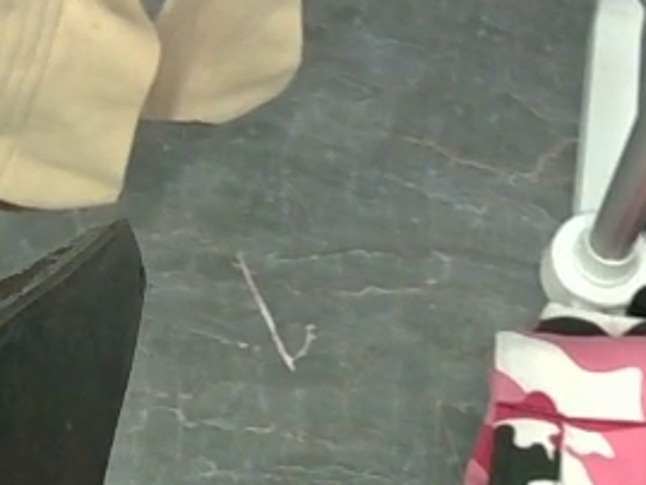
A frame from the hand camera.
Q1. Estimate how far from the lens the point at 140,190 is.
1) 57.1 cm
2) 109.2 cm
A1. 1) 57.1 cm

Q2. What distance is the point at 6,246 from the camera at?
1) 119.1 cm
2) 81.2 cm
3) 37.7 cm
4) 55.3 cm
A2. 4) 55.3 cm

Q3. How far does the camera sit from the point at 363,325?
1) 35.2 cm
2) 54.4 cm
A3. 2) 54.4 cm

